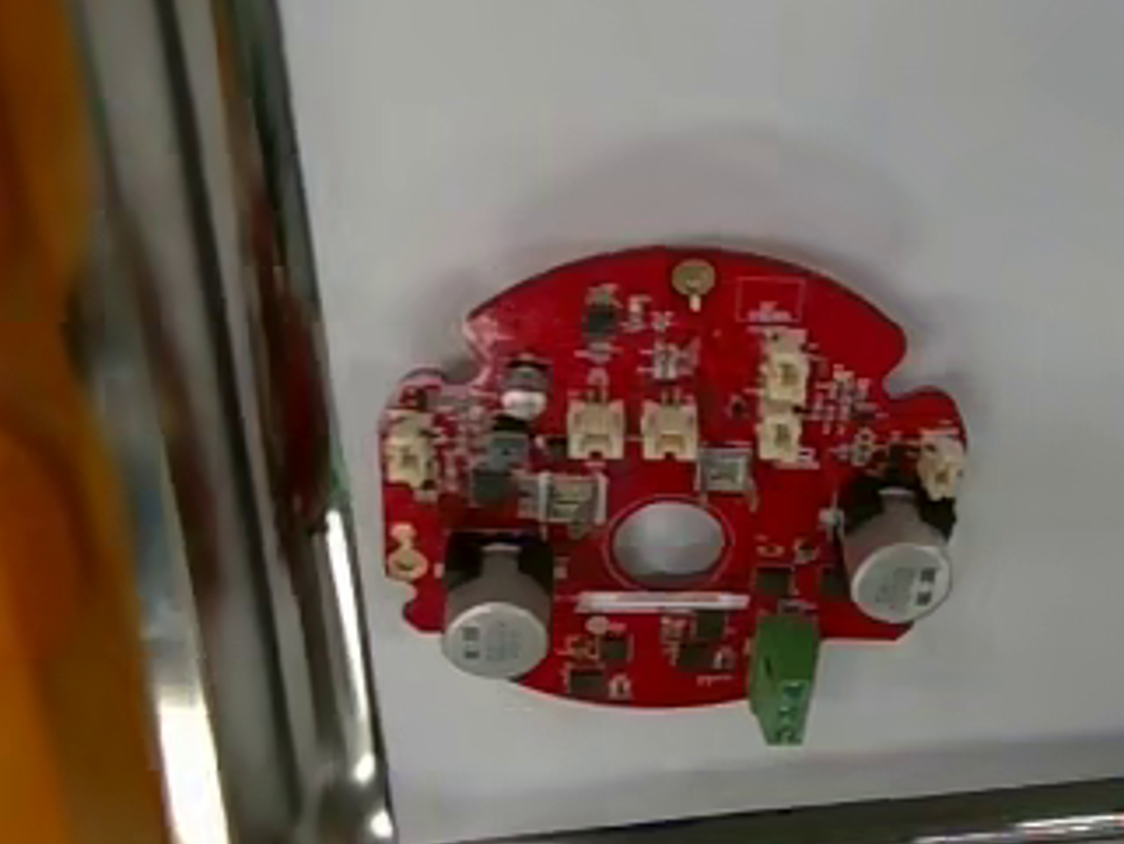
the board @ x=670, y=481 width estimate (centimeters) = 9
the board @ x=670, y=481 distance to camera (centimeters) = 22
